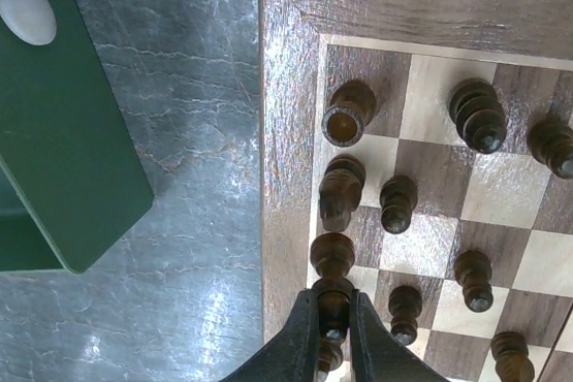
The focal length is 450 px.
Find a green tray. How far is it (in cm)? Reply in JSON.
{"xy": [29, 191], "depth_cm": 15.7}
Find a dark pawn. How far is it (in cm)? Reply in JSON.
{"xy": [551, 139], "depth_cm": 15.0}
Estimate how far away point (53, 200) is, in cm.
16.6
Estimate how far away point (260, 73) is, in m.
0.167
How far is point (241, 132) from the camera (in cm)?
20.4
